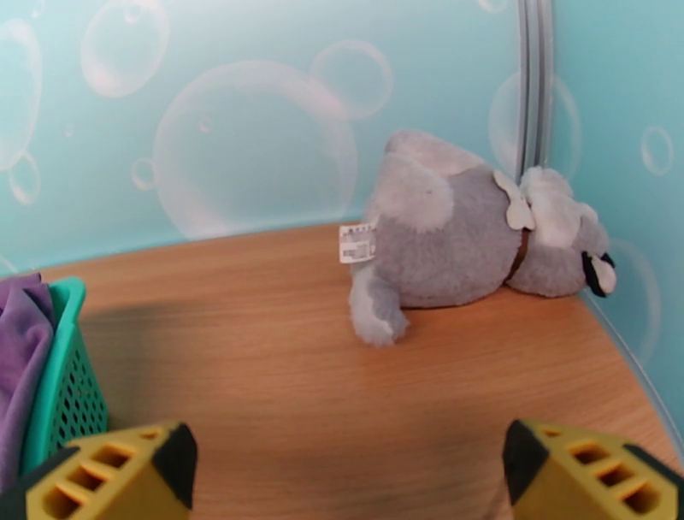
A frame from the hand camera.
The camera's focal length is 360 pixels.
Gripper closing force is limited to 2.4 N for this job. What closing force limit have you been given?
My closing force is limited to 2.4 N.
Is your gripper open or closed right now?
It's open.
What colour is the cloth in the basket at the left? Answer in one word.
Purple
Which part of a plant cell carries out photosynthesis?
The chloroplast
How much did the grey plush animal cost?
I can't tell its price from the photo.
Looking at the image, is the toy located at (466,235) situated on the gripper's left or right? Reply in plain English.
My answer: right.
